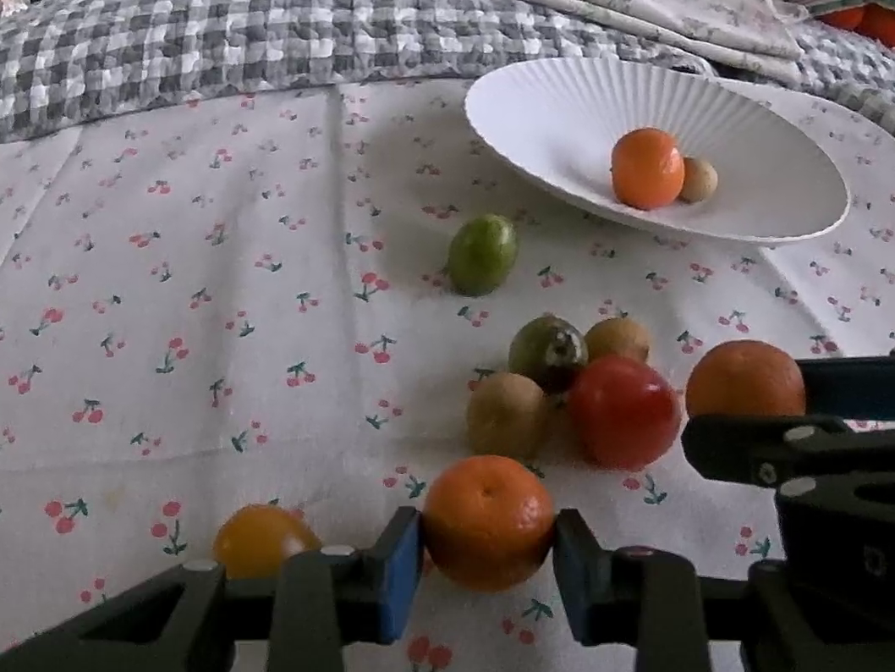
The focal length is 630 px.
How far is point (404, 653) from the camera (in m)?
0.159
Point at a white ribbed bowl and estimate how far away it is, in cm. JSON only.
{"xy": [556, 116], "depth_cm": 35.6}
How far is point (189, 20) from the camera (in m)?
0.376
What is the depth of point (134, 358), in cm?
22.5
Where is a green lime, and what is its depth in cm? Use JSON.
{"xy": [480, 257], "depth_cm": 25.4}
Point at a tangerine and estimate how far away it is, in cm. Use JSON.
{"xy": [485, 514], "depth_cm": 14.4}
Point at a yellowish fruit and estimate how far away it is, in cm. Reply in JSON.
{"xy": [622, 334], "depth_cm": 22.6}
